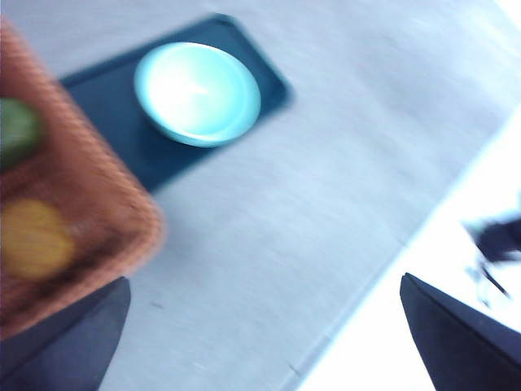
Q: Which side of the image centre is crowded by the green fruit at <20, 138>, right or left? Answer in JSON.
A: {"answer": "left"}
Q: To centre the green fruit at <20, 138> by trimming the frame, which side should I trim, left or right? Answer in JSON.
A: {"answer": "right"}
